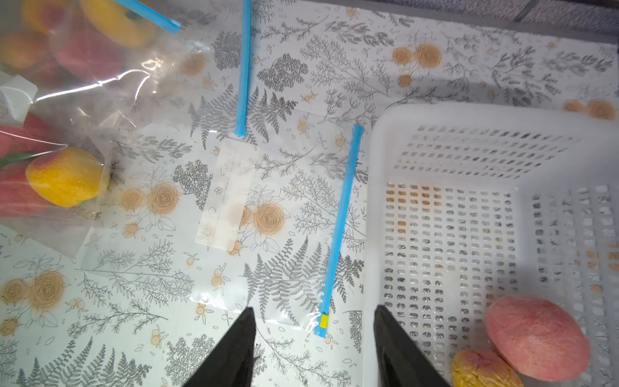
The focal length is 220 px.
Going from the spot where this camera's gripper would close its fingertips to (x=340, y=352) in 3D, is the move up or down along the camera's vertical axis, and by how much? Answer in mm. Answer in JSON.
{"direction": "down", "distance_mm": 130}

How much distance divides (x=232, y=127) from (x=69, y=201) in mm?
209

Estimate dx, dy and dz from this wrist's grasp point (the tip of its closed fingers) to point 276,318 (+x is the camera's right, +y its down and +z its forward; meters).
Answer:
(-0.045, 0.094, 0.176)

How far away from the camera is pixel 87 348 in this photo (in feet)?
0.86

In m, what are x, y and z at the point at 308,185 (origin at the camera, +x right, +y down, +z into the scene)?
(-0.005, -0.012, 0.302)

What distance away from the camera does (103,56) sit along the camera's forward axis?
0.29 metres

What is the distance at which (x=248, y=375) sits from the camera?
8.7cm

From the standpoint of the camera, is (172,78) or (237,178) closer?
(237,178)

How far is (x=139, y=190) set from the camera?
298mm

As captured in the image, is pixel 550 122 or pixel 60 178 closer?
pixel 550 122

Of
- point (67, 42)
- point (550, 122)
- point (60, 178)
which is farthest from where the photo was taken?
point (67, 42)

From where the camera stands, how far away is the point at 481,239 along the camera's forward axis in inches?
11.40

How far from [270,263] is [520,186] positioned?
35.4cm

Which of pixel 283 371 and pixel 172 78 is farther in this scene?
pixel 172 78

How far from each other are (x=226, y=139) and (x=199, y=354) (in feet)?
0.85

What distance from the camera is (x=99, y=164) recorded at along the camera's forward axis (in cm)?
27.1

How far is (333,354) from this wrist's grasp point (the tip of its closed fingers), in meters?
0.22

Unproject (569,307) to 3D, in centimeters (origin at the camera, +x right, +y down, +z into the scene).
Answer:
(30.3, 12.4, 25.5)

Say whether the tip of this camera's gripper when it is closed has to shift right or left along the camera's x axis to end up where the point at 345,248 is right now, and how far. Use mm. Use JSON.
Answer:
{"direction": "right", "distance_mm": 43}

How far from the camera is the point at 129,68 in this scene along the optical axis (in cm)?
32.4

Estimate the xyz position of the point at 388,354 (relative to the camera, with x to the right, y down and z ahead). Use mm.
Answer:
(28, 55, 80)

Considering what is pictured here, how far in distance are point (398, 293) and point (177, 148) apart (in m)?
0.35

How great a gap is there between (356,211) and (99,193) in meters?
0.33

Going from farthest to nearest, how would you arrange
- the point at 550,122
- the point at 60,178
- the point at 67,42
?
the point at 67,42 > the point at 60,178 > the point at 550,122

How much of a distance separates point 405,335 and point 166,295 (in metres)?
0.30

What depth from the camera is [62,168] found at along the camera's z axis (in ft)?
0.82

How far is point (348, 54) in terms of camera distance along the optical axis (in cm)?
33.8
